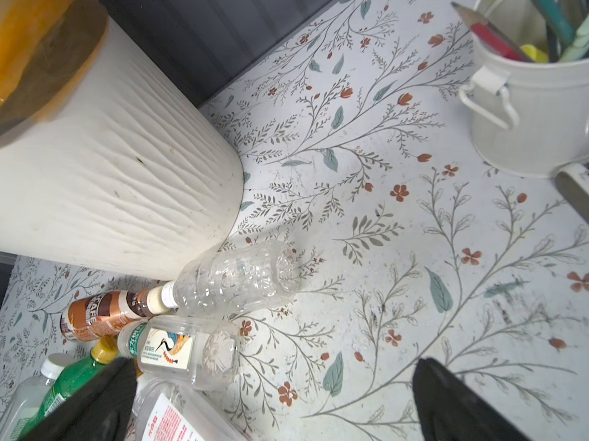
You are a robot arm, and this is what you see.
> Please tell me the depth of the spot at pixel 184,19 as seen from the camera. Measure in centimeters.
43.2
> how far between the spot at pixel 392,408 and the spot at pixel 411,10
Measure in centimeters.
40.3
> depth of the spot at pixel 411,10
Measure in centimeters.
35.4
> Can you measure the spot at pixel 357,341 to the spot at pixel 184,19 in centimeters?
49.1
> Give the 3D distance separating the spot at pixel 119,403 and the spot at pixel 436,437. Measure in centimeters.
9.4
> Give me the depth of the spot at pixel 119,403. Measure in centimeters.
8.4
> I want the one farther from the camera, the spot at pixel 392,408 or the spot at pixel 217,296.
spot at pixel 217,296
